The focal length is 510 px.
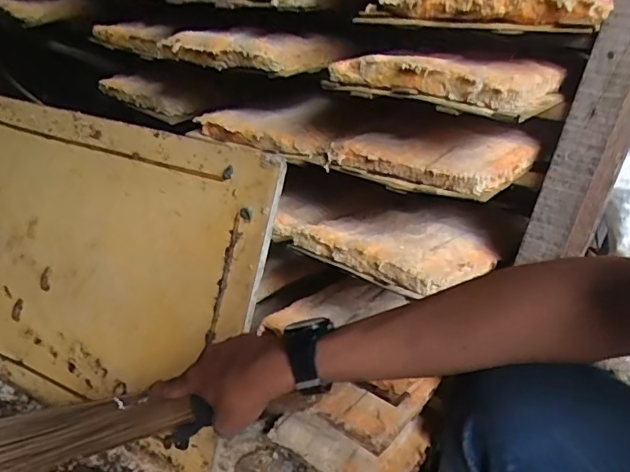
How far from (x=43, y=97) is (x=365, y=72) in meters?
1.176

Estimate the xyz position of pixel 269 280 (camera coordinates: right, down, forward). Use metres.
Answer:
(-0.076, 0.074, 0.851)

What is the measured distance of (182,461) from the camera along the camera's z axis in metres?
0.767

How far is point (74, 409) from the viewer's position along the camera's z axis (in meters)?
0.534

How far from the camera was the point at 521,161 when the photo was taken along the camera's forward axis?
60.7 centimetres

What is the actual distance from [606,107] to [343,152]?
0.295 m

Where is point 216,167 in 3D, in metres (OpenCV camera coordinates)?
(-0.143, -0.099, 0.744)

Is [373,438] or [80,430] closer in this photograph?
[80,430]

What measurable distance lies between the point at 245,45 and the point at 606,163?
46.7 cm

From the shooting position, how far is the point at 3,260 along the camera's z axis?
3.086 ft

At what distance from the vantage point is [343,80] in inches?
22.81

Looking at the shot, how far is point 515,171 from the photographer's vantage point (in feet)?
1.944

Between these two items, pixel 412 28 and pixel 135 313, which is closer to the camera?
pixel 412 28

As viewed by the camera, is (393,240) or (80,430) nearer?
(80,430)

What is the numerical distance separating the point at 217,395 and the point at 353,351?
0.130 meters

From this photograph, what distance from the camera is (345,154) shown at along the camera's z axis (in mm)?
622

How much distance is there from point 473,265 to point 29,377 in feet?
2.600

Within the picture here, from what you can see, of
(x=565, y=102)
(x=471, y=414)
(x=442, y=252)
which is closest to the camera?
(x=471, y=414)

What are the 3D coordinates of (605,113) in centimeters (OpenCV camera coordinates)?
(32.1, -13.5, 56.4)

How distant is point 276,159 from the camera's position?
0.699 meters

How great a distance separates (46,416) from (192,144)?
41.1cm

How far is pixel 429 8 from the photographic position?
51.0cm

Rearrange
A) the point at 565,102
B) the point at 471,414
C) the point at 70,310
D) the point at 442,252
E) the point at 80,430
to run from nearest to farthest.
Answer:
the point at 471,414, the point at 80,430, the point at 565,102, the point at 442,252, the point at 70,310
